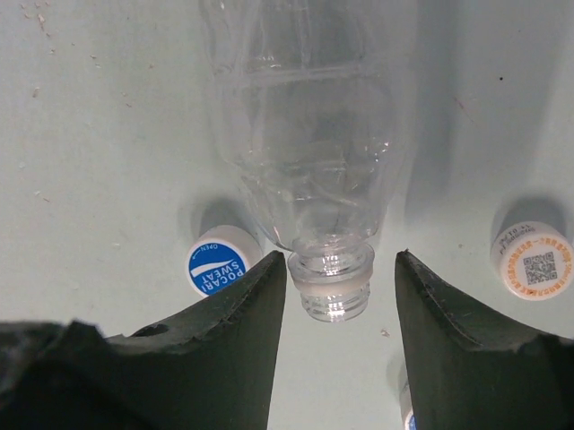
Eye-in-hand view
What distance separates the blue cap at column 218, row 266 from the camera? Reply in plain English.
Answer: I'd estimate 158 mm.
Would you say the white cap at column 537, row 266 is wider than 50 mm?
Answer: no
